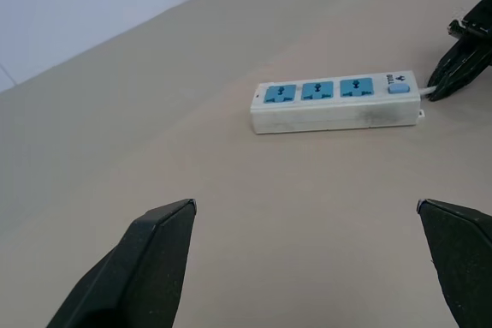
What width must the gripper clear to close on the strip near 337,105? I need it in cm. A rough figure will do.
6 centimeters
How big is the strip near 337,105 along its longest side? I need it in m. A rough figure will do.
0.17 meters
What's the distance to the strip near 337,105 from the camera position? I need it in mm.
341 millimeters
